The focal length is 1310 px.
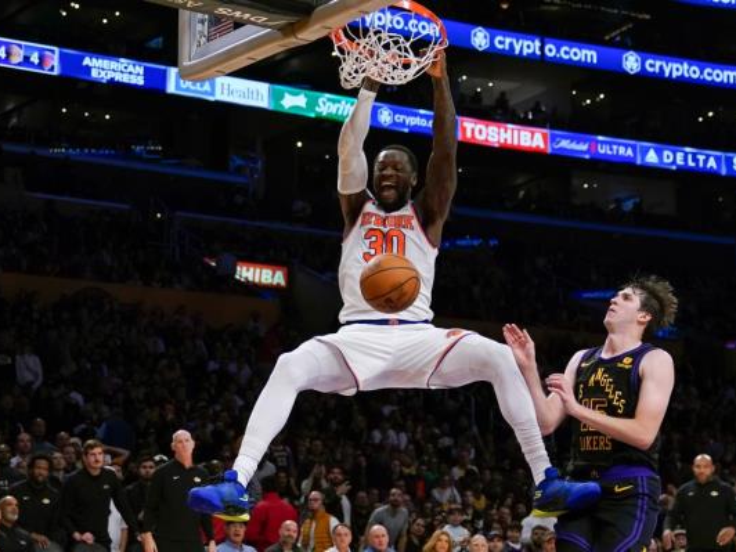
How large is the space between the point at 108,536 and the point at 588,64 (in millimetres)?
25218

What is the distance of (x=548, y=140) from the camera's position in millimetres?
34038

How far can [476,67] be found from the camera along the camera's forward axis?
39.1 m

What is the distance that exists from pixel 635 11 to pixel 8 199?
20.4 meters

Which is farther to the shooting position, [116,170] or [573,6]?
[573,6]

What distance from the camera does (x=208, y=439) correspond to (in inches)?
686

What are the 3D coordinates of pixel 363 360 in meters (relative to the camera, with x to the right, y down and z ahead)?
(-0.03, 0.44, 6.77)

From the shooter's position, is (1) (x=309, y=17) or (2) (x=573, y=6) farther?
(2) (x=573, y=6)

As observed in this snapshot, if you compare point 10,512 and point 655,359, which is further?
point 10,512

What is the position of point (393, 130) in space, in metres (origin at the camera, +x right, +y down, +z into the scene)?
(0.66, -3.77, 33.90)

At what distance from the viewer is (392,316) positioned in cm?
694

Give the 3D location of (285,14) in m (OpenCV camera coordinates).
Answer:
(-0.46, -1.47, 7.32)

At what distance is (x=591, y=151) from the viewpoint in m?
34.7

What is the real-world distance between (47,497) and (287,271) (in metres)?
16.3

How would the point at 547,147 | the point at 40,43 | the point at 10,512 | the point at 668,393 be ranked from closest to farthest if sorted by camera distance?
the point at 668,393, the point at 10,512, the point at 40,43, the point at 547,147

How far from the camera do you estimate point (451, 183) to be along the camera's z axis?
717cm

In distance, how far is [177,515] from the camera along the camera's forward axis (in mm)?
12314

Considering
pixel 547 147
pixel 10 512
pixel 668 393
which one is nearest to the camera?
pixel 668 393

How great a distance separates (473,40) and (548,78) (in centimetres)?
762

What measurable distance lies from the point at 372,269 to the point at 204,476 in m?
6.43

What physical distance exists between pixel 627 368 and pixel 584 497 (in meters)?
0.74

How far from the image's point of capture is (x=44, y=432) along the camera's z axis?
16.8m

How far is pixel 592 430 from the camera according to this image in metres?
6.74
